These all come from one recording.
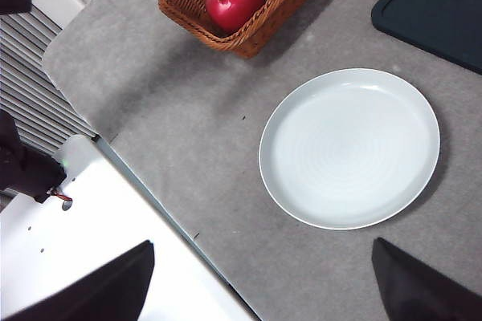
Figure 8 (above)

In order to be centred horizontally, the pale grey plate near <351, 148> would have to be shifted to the left.
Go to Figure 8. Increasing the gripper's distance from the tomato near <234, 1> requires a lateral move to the right.
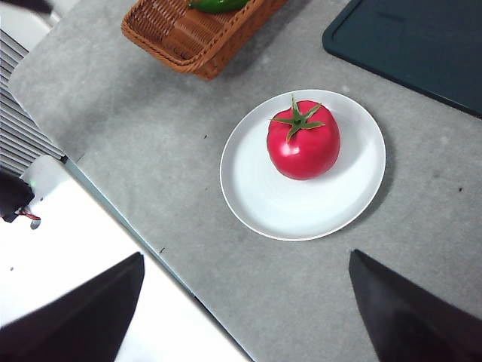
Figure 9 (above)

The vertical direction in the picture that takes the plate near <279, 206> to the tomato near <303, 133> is up.
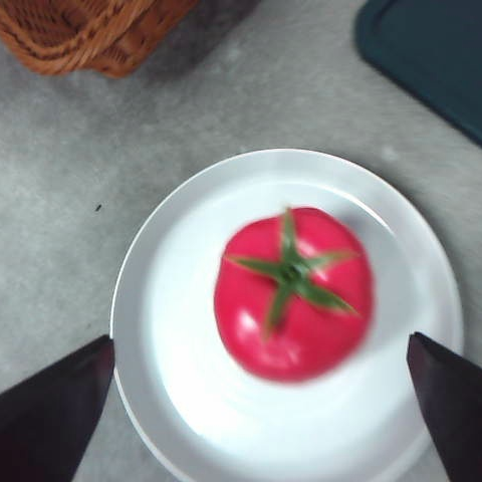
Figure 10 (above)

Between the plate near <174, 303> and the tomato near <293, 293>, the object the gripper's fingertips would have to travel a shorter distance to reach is the tomato.
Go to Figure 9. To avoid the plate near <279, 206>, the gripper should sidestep left.
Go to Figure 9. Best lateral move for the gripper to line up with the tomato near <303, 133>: right.
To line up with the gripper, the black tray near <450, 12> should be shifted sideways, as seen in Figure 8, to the left.
